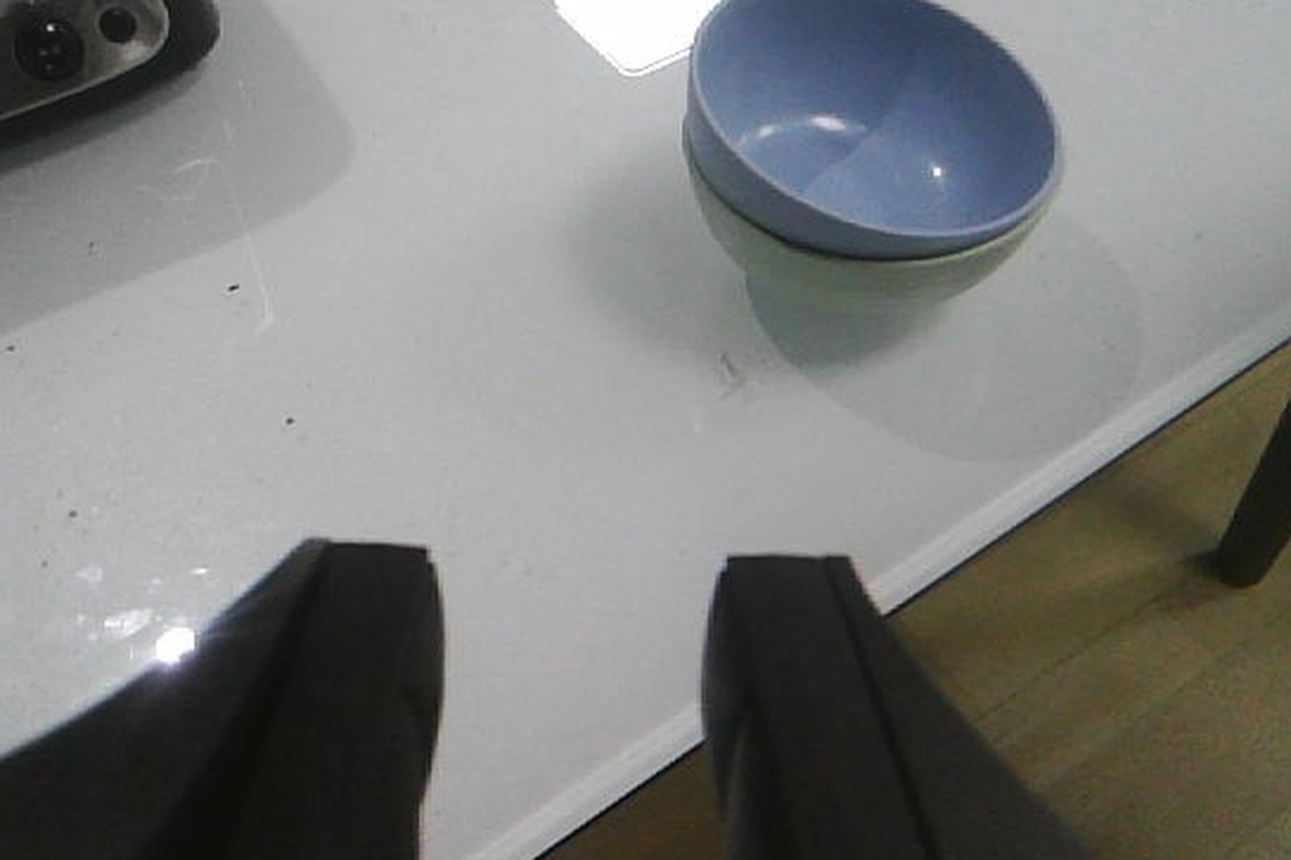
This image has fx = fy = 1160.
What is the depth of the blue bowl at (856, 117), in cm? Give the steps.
Real size ≈ 13.5 cm
Opposite edges: (687, 104), (1057, 135)
Size in the image = sqrt((1057 - 687)^2 + (135 - 104)^2) = 371 px
Distance = focal length * real size / size in the image = 1160 * 13.5 / 371 = 42.2 cm
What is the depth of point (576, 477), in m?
0.402
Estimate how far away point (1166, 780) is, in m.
1.087
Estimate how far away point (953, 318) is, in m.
0.439
